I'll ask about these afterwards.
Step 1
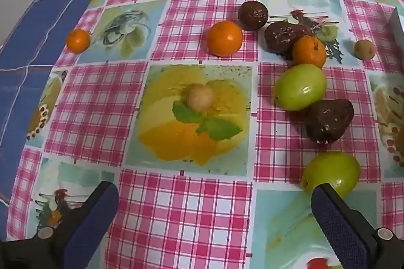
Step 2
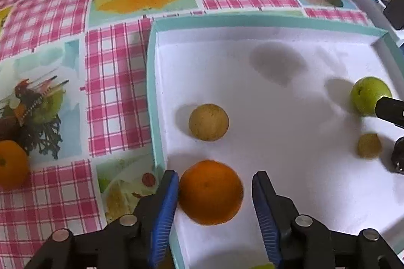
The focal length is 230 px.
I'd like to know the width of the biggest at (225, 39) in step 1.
1.5 inches
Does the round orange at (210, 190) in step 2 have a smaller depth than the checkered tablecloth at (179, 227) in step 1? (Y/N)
Y
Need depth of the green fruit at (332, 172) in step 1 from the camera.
5.9 inches
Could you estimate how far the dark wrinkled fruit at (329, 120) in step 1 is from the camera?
6.6 inches
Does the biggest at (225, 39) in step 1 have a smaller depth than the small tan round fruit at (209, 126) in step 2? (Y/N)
N
